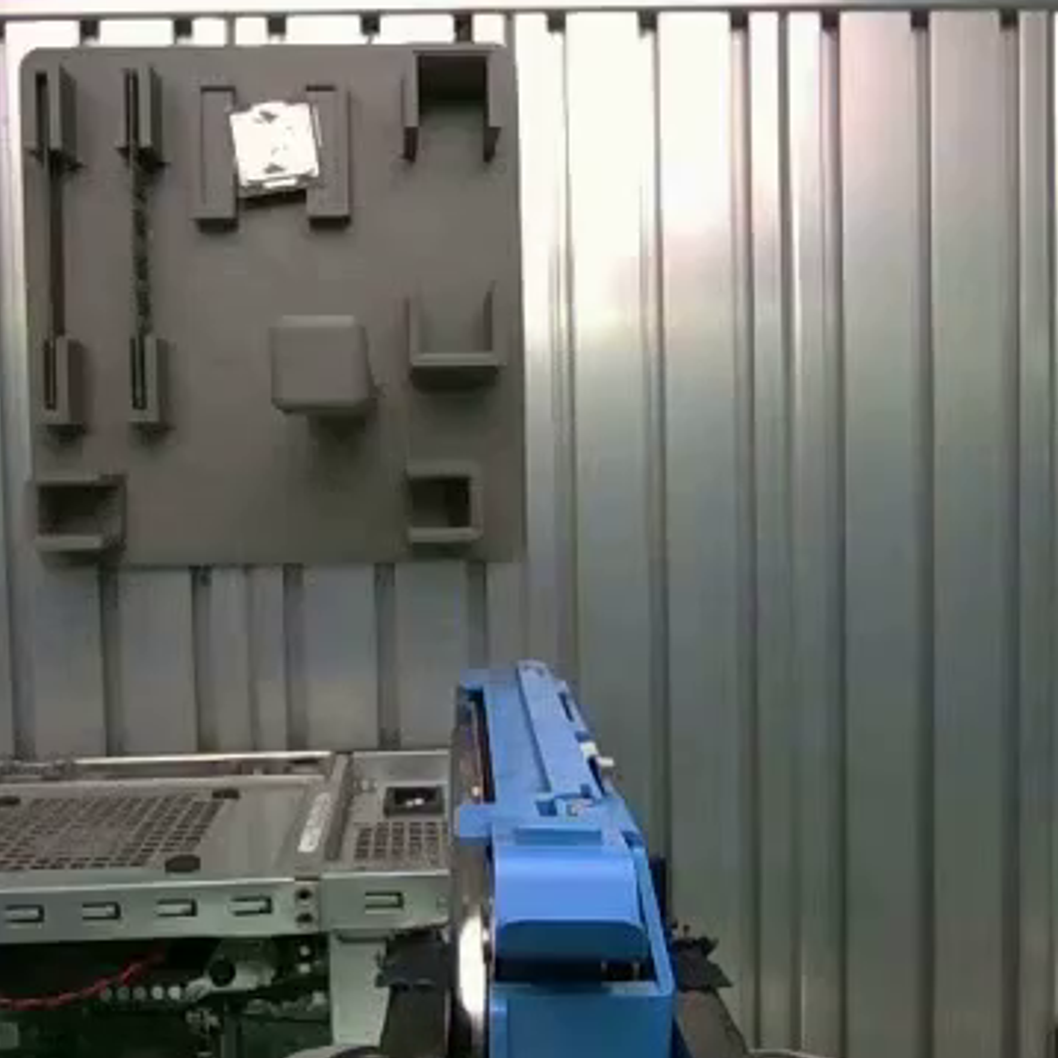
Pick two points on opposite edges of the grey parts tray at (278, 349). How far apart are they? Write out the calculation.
Real span ~ 21.4 cm
Edge pixels: (269, 48), (277, 561)
Apparent span = sqrt((277 - 269)**2 + (561 - 48)**2) = 513 px
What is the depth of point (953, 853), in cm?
52.2
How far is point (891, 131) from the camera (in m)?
0.506
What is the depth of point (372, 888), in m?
0.337
